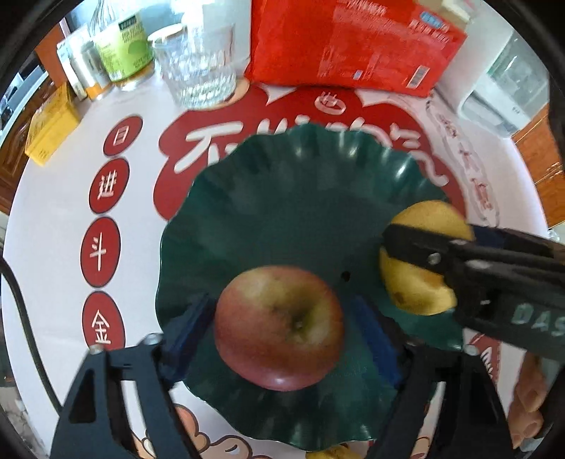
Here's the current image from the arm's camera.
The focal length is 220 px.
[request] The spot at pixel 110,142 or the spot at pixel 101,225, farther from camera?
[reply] the spot at pixel 110,142
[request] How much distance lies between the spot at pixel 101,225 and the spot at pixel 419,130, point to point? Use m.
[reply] ~0.367 m
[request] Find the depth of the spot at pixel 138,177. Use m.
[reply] ~0.162 m
